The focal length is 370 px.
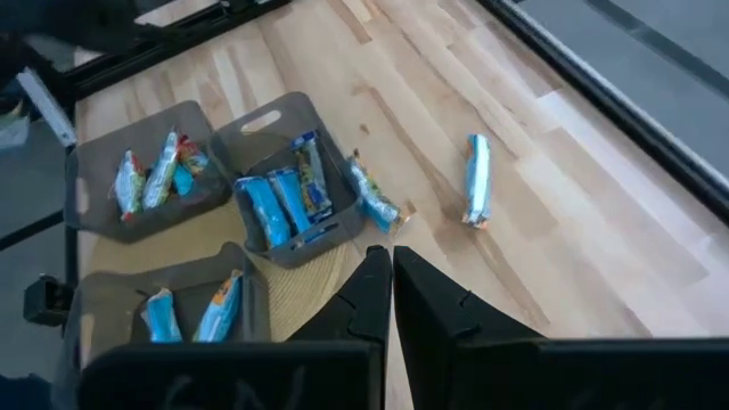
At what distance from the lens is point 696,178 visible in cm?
40.1

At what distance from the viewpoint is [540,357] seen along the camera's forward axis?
0.038 meters

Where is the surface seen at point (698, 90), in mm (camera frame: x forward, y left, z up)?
(1423, -1304, 434)

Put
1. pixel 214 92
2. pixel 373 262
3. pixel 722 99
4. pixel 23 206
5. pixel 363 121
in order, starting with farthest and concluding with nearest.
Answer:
pixel 23 206 > pixel 722 99 > pixel 214 92 > pixel 363 121 > pixel 373 262

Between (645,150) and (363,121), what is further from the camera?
(363,121)

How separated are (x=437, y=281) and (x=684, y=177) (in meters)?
0.476

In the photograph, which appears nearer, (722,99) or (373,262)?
(373,262)

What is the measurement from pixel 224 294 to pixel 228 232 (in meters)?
0.104

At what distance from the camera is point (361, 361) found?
3.4cm

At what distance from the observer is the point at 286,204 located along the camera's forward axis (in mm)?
462

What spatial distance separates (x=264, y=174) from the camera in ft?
1.705

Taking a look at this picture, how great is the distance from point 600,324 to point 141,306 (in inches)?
20.45

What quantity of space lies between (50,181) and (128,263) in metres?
1.839

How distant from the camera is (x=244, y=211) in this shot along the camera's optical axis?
1.466ft

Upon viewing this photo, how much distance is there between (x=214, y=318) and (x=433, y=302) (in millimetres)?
393

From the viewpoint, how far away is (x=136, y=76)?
70.2 centimetres

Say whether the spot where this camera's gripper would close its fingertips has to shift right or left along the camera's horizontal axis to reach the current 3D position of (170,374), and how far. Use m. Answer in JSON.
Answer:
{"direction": "left", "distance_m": 0.028}

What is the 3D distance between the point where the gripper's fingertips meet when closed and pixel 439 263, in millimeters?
329

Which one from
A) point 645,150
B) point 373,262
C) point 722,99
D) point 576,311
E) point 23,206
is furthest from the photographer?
point 23,206

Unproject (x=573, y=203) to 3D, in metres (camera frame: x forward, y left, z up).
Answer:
(0.426, -0.244, 0.000)

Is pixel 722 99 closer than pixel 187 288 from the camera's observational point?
No

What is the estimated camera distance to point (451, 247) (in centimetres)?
43.1

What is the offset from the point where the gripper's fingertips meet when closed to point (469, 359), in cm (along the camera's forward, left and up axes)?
(-5.5, -0.5, -0.5)

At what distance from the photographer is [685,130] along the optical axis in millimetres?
1351

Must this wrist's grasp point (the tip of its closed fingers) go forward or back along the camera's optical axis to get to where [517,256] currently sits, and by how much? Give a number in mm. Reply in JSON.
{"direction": "forward", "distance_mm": 302}

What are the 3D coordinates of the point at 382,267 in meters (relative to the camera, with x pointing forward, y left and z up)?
(0.089, -0.005, -0.015)

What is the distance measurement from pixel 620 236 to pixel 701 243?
73mm
